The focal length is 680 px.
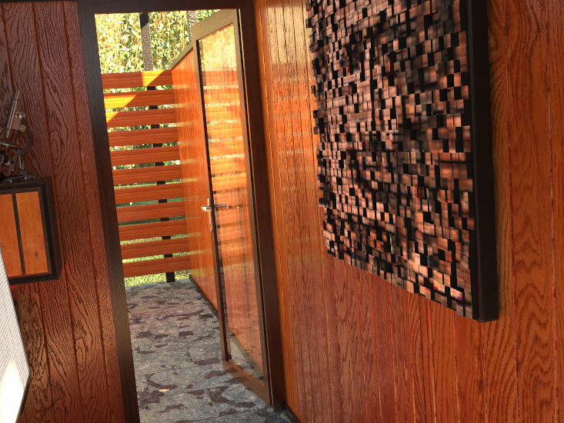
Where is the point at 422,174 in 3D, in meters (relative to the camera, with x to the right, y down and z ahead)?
(0.30, -0.08, 1.47)

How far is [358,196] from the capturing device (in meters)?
1.89

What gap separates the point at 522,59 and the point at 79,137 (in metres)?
2.10

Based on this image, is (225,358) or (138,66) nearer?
(225,358)

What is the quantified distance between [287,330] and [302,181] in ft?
2.62

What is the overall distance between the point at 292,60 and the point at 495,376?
4.92 ft

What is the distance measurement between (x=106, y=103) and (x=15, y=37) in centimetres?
327

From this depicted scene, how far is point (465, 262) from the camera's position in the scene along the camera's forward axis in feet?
4.39

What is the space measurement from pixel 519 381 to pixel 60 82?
2230mm

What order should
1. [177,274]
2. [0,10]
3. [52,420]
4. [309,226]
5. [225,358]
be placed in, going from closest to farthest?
[309,226], [0,10], [52,420], [225,358], [177,274]

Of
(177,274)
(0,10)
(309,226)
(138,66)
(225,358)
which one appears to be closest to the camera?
(309,226)

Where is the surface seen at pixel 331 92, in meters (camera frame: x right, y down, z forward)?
(0.14, -0.34, 1.96)

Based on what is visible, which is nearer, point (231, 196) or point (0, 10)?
point (0, 10)

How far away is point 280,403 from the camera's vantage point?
10.6 feet

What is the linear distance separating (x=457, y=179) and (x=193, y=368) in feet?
9.38

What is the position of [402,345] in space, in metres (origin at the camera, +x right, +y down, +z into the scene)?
(0.33, 0.36, 1.85)

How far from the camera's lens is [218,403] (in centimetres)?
337

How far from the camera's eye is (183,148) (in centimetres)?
591

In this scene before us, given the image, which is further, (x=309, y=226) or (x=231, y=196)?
(x=231, y=196)

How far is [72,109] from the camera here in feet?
9.40

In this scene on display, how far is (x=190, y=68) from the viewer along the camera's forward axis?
5.02 metres

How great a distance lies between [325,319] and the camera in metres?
2.48

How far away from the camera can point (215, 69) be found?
343 centimetres
